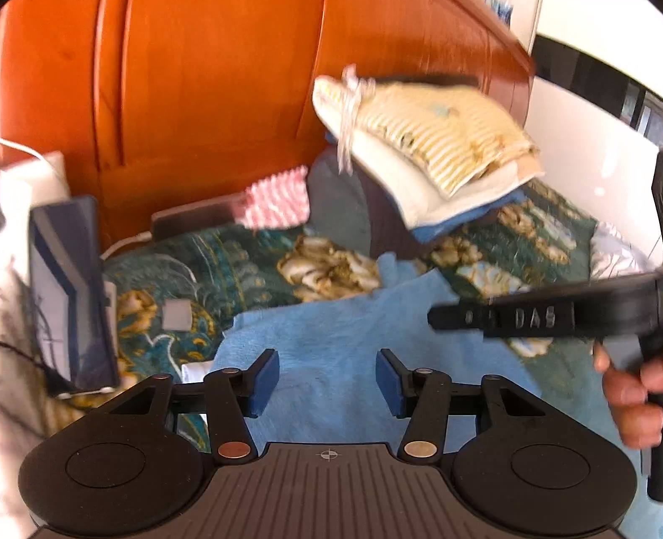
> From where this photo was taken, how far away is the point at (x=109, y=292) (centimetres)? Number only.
28.3
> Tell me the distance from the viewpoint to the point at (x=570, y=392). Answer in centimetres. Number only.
31.6
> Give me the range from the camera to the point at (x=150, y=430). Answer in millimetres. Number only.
58
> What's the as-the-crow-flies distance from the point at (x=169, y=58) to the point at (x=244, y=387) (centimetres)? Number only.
35.5
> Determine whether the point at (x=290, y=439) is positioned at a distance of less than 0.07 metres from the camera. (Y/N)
N.
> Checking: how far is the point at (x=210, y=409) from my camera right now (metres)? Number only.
0.073
